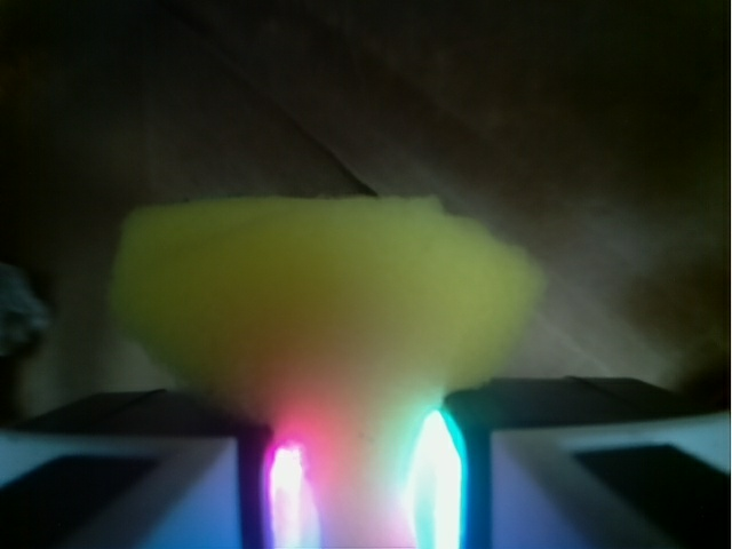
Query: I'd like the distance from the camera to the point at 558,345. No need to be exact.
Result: 90 mm
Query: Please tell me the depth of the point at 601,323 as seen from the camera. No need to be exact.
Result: 90 mm
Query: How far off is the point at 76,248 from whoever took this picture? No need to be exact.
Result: 83 mm
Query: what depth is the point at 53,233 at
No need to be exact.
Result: 81 mm
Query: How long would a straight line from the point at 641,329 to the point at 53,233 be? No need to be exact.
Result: 141 mm
